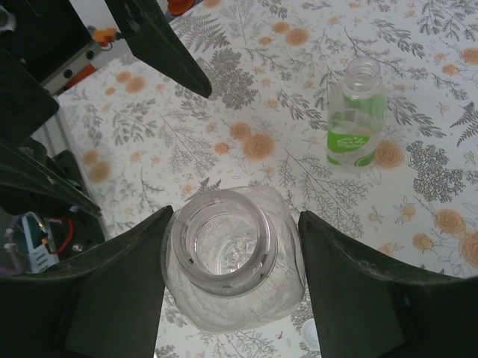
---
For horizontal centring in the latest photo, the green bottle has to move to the left.
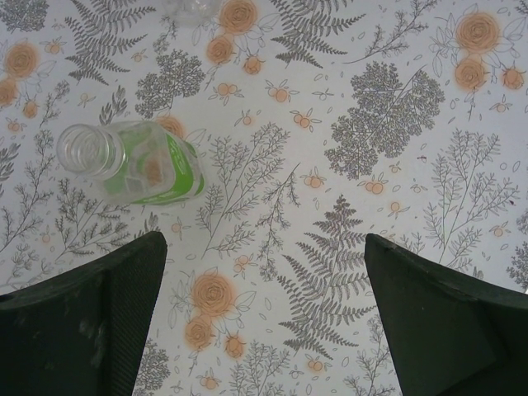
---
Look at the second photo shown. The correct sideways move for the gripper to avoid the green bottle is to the right.
